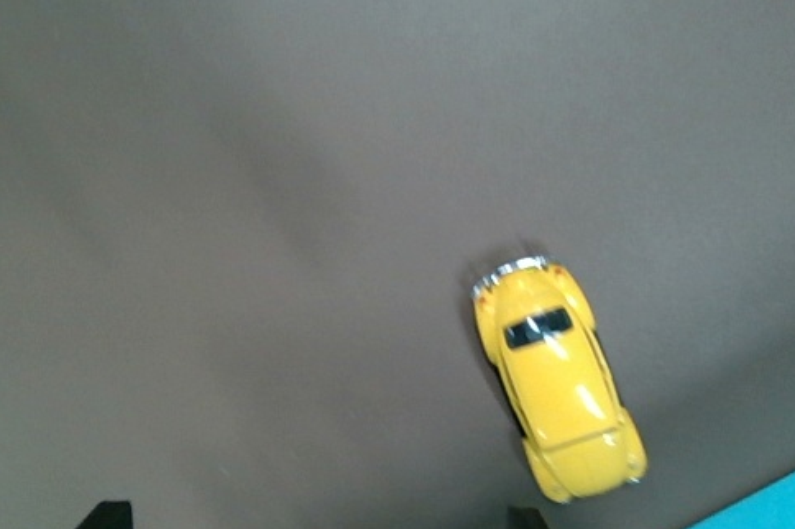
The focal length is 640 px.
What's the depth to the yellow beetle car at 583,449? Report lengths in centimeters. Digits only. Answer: 26.2
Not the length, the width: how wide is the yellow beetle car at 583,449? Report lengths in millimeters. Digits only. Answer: 42
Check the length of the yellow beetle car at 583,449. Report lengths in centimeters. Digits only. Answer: 10.4
